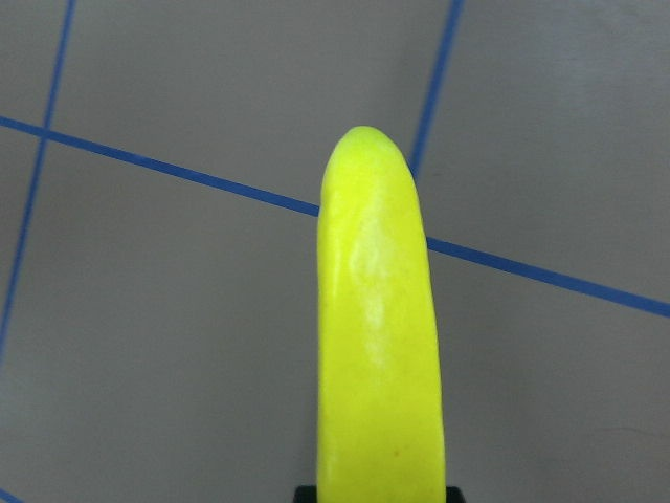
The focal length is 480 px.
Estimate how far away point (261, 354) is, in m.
0.456
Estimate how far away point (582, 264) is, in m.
0.372
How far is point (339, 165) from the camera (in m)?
0.165
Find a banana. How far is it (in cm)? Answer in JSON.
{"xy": [380, 451], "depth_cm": 12.6}
